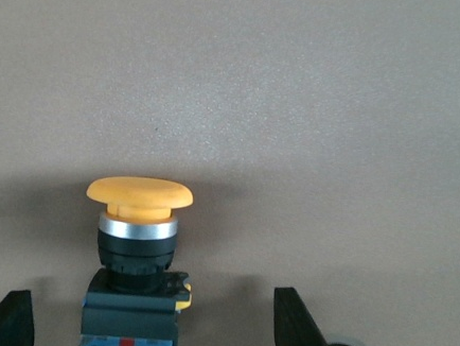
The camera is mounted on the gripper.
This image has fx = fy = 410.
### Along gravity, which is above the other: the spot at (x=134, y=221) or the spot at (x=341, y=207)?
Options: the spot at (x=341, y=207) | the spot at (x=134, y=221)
the spot at (x=134, y=221)

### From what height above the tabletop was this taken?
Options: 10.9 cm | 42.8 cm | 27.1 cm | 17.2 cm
17.2 cm

